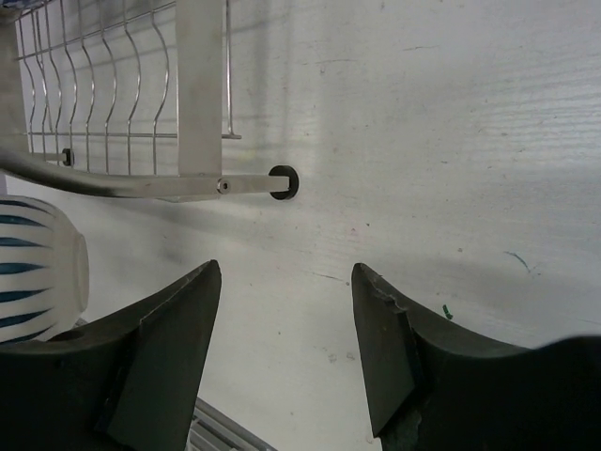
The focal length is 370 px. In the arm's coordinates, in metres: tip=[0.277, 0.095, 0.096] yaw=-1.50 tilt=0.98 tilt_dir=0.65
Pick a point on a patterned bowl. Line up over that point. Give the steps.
Patterned bowl: at (44, 274)
Going straight down, the gripper lands at: (382, 246)
Gap right in the picture ≈ -0.156 m
Gap up in the picture ≈ -0.019 m
Picture right, in the arm's axes = (cos(yaw), sin(yaw)) = (cos(-1.50), sin(-1.50)) = (0.071, -0.997)
Picture up, in the arm's axes = (-sin(yaw), cos(yaw)) = (0.997, 0.071)
Move = gap right × picture right + gap up × picture up = -0.156 × (0.071, -0.997) + (-0.019) × (0.997, 0.071) = (-0.030, 0.154) m
New position = tip + move = (0.277, 0.095) + (-0.030, 0.154) = (0.247, 0.249) m
Length of the move = √((-0.030)² + 0.154²) = 0.157 m
Lined up before the move (within 0.02 m)? 0.157 ≥ 0.02, so no
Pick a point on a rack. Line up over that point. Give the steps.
Rack: at (114, 93)
Going straight down, the gripper lands at: (382, 246)
Gap right in the picture ≈ -0.313 m
Gap up in the picture ≈ 0.130 m
Picture right, in the arm's axes = (cos(yaw), sin(yaw)) = (cos(-1.50), sin(-1.50)) = (0.071, -0.997)
Picture up, in the arm's axes = (-sin(yaw), cos(yaw)) = (0.997, 0.071)
Move = gap right × picture right + gap up × picture up = -0.313 × (0.071, -0.997) + 0.130 × (0.997, 0.071) = (0.107, 0.321) m
New position = tip + move = (0.277, 0.095) + (0.107, 0.321) = (0.384, 0.416) m
Length of the move = √(0.107² + 0.321²) = 0.338 m
Lined up before the move (within 0.02 m)? 0.338 ≥ 0.02, so no
